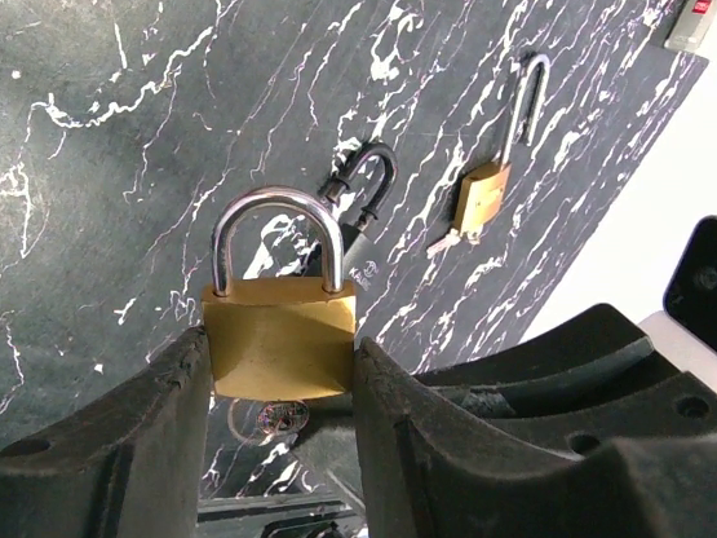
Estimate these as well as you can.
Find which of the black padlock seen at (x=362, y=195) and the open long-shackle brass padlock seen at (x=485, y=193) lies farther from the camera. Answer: the open long-shackle brass padlock
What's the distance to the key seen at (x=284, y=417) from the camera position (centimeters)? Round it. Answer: 15 cm
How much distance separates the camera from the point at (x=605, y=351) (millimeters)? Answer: 189 mm
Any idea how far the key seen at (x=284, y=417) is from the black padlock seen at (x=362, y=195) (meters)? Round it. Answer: 0.23 m
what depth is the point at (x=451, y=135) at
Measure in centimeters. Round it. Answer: 41 cm
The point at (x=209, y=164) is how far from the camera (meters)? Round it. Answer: 0.27 m
